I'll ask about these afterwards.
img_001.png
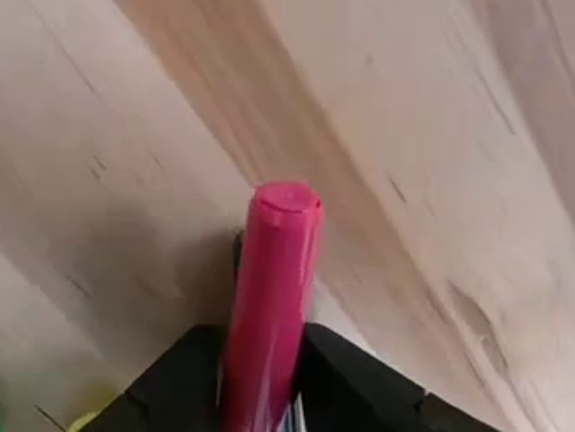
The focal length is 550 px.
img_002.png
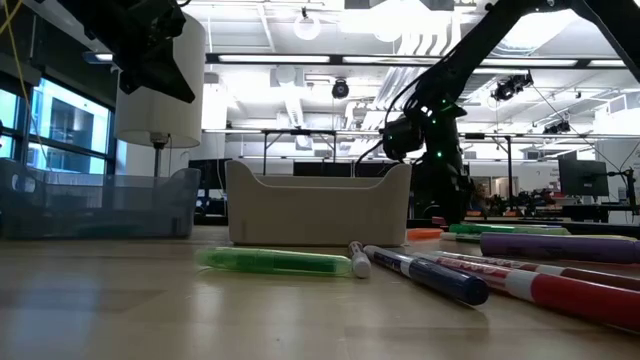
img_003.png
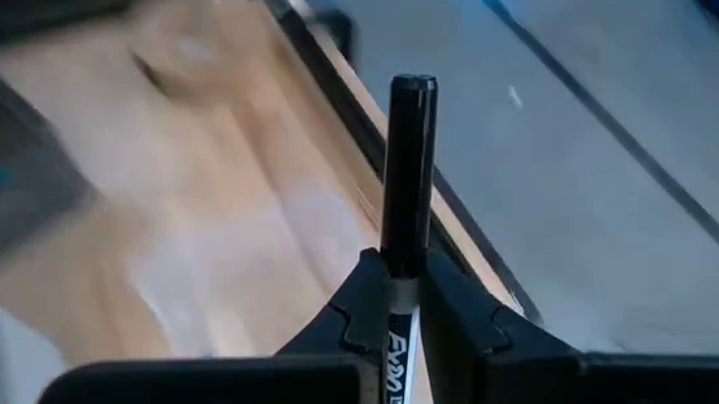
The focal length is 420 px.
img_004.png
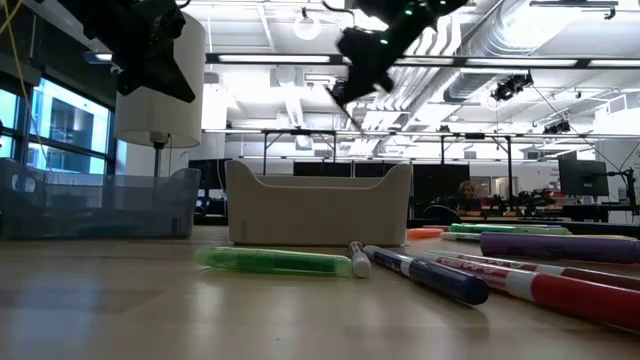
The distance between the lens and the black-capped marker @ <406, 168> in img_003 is 0.092 meters.
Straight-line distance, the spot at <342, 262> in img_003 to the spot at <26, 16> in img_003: 0.424 meters.
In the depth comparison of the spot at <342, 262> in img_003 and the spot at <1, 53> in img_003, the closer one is the spot at <342, 262> in img_003.
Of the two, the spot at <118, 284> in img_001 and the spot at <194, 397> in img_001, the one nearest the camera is the spot at <194, 397> in img_001.
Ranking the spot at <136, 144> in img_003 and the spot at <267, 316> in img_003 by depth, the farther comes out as the spot at <136, 144> in img_003.
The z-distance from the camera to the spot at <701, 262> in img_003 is 1.392 meters.
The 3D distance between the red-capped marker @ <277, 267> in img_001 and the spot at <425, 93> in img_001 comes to 0.040 meters.
